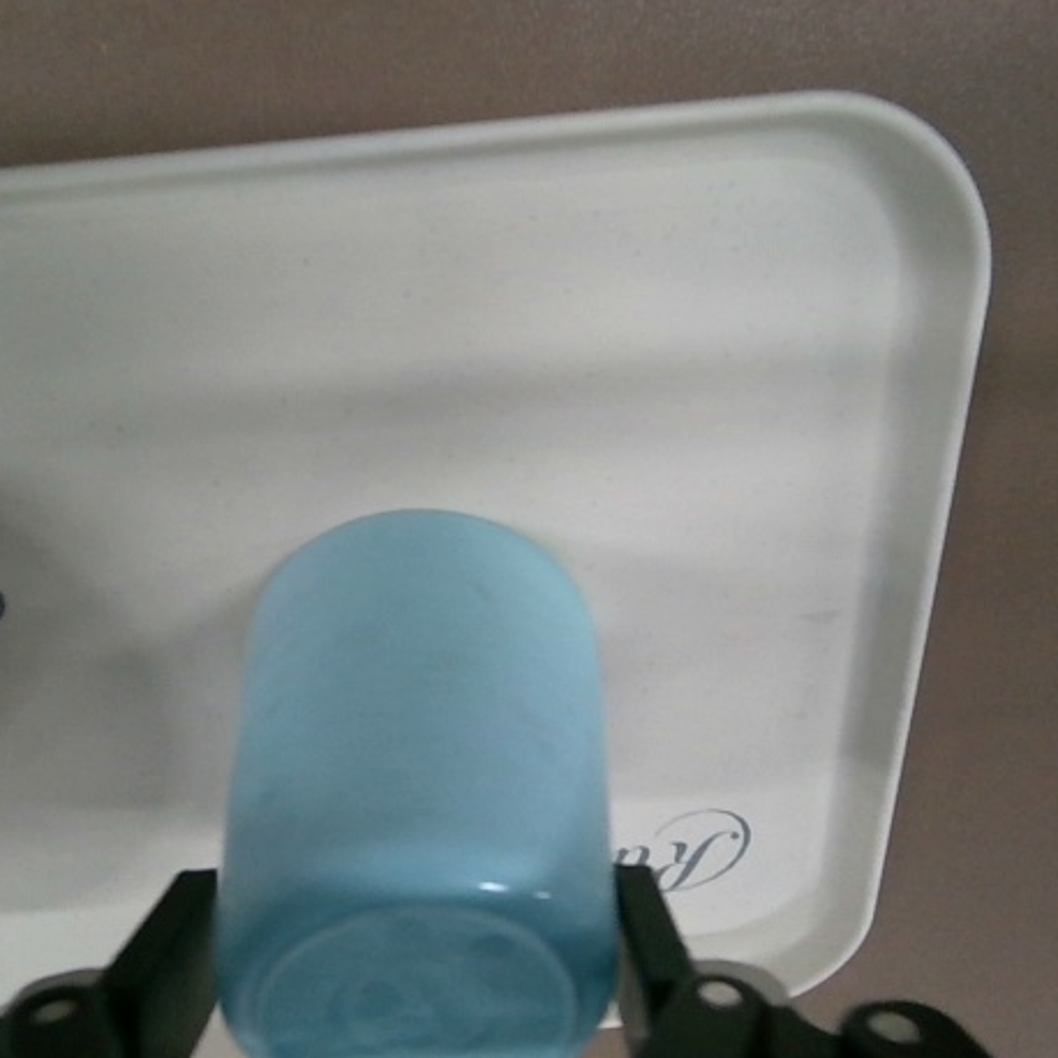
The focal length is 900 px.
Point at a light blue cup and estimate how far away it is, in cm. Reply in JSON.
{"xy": [416, 902], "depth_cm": 11.6}
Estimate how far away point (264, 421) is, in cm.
16.6
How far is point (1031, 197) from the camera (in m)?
0.16
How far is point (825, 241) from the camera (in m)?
0.16
